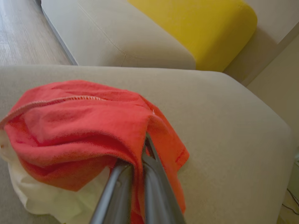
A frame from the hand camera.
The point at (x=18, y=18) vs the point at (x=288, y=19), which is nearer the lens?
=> The point at (x=288, y=19)
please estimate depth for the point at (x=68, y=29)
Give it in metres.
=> Around 0.840 m
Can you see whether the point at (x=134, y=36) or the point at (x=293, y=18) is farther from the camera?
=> The point at (x=293, y=18)
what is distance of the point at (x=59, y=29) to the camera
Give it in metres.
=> Around 0.942 m
